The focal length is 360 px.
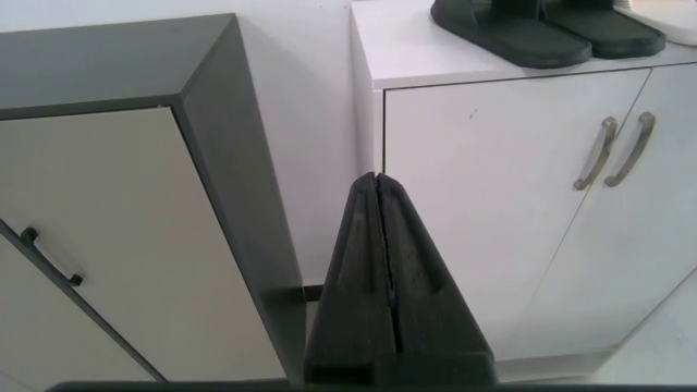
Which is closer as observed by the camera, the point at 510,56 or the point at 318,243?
the point at 510,56

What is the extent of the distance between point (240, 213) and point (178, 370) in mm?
465

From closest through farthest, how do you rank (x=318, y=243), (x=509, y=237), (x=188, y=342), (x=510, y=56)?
(x=510, y=56) < (x=509, y=237) < (x=188, y=342) < (x=318, y=243)

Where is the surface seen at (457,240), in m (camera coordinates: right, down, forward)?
(0.162, 0.056, 0.525)

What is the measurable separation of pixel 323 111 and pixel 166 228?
386 mm

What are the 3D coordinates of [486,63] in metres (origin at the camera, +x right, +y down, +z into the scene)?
(0.142, -0.143, 0.362)

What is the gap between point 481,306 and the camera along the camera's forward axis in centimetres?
66.4

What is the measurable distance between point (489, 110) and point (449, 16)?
151 mm

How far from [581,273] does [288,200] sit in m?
0.63

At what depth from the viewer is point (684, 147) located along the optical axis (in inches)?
17.51

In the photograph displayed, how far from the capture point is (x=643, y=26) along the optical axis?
1.205ft

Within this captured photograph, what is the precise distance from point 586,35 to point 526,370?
86.8cm

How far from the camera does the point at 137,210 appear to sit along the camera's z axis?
1.458 feet

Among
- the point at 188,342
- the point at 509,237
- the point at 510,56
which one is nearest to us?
the point at 510,56

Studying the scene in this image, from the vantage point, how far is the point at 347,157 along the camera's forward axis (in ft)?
2.62

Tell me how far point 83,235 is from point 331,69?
480 millimetres

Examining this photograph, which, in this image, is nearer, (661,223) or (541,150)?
(541,150)

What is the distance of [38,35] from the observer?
1.763 feet

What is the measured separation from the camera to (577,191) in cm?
48.0

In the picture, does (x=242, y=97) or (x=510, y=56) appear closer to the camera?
(x=510, y=56)

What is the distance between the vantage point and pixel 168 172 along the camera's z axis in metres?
0.41

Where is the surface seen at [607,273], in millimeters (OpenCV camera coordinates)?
(468, 130, 632)

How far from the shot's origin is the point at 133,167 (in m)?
0.40
